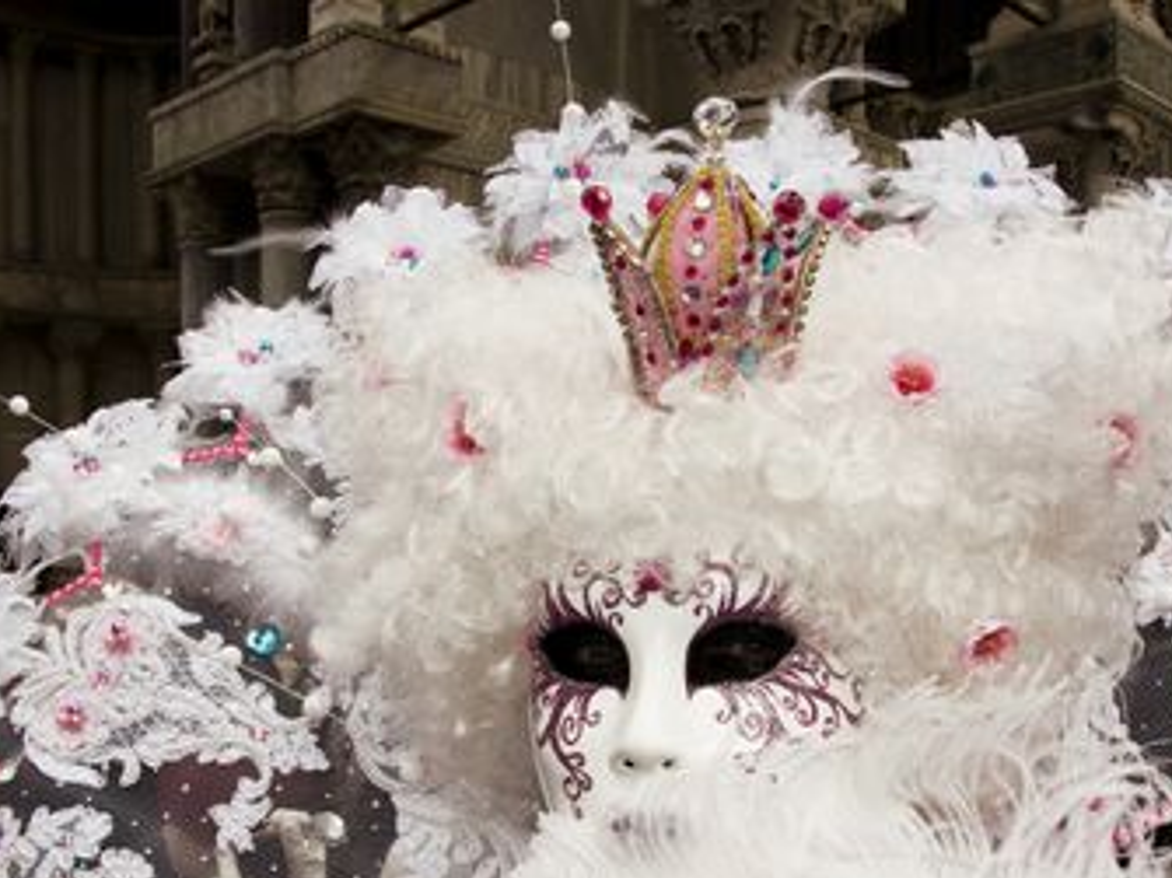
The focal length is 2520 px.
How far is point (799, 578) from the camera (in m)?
1.264
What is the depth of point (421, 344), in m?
1.358
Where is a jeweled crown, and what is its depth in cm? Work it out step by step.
Pixel: (711, 267)
Edge pixels: (648, 400), (736, 106)
Span in pixels = sqrt((736 - 648)^2 + (400 - 106)^2) = 307 px
Actual span ≈ 15.7 cm
Distance = focal length * actual span / span in pixels = 2520 * 15.7 / 307 = 128.9 cm
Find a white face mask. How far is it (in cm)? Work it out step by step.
Pixel: (669, 680)
Edge pixels: (530, 701), (830, 659)
Span in pixels = sqrt((830 - 530)^2 + (701 - 659)^2) = 303 px
Actual span ≈ 15.2 cm
Distance = focal length * actual span / span in pixels = 2520 * 15.2 / 303 = 126.4 cm
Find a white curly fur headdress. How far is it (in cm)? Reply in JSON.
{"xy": [764, 466], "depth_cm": 125.6}
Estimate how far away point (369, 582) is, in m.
1.377
